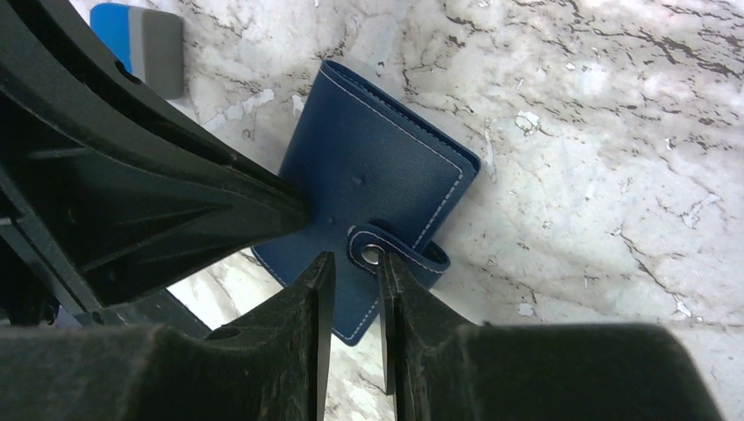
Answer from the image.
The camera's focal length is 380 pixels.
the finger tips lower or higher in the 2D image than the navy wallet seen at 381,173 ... lower
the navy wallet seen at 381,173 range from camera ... 15 cm
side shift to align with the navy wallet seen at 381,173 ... right: 1 cm
